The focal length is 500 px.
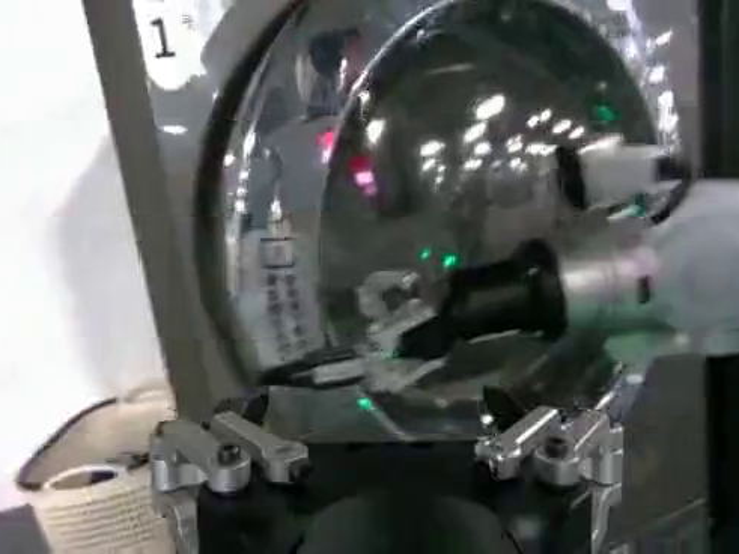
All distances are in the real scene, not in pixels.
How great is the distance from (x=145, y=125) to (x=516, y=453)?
0.440m

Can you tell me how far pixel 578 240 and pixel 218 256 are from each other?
1.077 ft

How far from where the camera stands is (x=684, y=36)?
603 millimetres

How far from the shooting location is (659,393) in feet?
2.235

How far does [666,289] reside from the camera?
12.60 inches

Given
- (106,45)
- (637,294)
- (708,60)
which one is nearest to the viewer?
(637,294)

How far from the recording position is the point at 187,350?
507 millimetres

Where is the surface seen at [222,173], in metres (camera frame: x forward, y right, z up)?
(0.474, -0.141, 0.099)

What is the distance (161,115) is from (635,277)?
410mm

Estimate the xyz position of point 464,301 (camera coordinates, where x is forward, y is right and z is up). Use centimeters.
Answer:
(32.5, 6.2, -1.6)

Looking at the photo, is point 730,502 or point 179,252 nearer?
point 179,252

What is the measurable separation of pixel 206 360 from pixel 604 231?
15.23 inches

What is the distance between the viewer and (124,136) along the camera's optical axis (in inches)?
18.09

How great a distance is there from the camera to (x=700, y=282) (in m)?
0.318

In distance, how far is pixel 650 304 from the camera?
1.057 ft

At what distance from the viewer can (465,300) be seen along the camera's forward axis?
0.326 m

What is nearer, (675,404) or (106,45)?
(106,45)

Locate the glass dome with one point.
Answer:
[477, 196]
